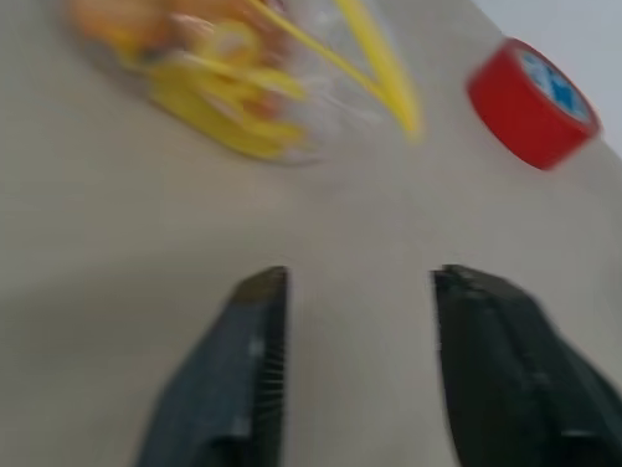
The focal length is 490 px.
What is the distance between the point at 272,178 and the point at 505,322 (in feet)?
0.53

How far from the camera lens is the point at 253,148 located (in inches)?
8.45

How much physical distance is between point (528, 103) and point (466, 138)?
0.06m

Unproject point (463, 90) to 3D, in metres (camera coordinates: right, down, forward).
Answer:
(0.135, -0.127, 0.430)

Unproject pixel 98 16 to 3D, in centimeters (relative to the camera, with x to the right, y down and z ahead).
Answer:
(-7.8, -7.9, 17.8)

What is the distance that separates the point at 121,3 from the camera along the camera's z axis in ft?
0.58

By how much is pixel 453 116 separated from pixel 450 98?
24 mm

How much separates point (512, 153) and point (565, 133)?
42mm

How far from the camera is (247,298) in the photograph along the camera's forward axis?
0.08 meters

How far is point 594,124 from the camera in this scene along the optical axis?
0.41 metres

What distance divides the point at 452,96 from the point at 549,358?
0.38 metres

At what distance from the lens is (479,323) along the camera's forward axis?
72 millimetres

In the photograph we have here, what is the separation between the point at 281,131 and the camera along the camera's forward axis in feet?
0.68

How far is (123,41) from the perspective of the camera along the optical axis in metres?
0.18

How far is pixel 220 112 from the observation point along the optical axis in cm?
19.7

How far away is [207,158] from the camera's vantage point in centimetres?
20.9

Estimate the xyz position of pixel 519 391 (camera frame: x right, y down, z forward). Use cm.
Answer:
(2.7, 2.0, 6.2)
